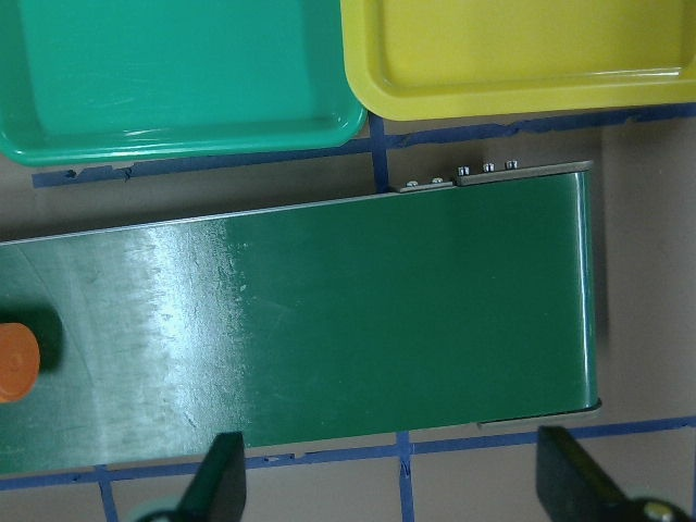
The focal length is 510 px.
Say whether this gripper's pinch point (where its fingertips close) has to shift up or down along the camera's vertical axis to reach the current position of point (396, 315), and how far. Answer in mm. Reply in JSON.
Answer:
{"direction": "up", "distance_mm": 24}

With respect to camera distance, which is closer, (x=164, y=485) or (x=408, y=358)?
(x=408, y=358)

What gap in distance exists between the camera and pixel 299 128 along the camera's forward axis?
1.104 feet

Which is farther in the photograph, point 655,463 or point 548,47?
point 655,463

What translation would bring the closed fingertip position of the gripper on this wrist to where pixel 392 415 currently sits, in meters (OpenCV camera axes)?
(0.015, 0.040, 0.158)

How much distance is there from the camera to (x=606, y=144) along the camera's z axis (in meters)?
0.353

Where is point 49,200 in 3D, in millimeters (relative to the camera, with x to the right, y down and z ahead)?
(-216, -44, 363)

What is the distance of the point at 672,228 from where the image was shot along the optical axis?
1.197ft

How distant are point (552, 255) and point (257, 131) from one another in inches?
8.02

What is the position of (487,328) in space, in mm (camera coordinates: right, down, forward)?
(83, 41, 307)

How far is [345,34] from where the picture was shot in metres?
0.312

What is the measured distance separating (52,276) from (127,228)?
0.056 m

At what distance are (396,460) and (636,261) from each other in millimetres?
238

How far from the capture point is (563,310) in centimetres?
30.4

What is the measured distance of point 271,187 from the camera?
1.182 ft

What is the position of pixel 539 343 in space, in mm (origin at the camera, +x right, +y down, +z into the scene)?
(115, 50, 308)

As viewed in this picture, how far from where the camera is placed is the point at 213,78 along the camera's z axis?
0.343m

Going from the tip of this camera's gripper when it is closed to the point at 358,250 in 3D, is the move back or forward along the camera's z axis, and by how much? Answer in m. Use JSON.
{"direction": "forward", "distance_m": 0.139}

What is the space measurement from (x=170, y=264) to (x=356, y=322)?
0.117m

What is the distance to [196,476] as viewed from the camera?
122 millimetres

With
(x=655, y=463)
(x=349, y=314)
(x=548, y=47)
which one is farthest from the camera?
(x=655, y=463)

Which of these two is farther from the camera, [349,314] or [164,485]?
[164,485]

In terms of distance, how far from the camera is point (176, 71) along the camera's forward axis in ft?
1.125

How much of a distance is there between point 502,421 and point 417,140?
0.195 m

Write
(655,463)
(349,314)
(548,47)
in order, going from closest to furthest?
(349,314)
(548,47)
(655,463)

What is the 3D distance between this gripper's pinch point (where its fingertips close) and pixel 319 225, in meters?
0.160

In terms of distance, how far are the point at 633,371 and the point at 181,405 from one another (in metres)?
0.332
